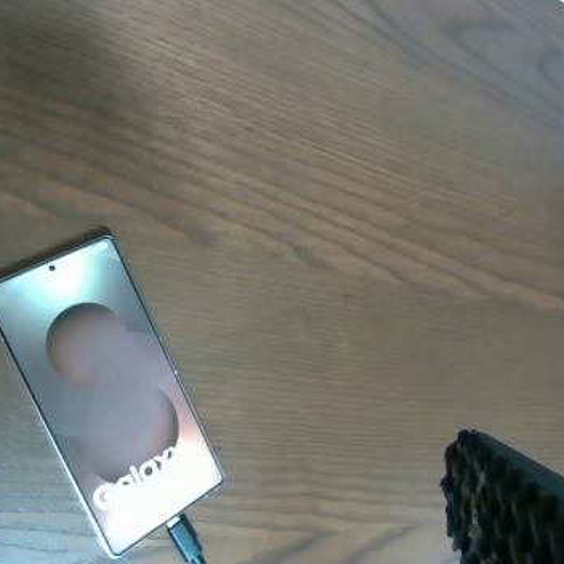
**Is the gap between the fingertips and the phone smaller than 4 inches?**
No.

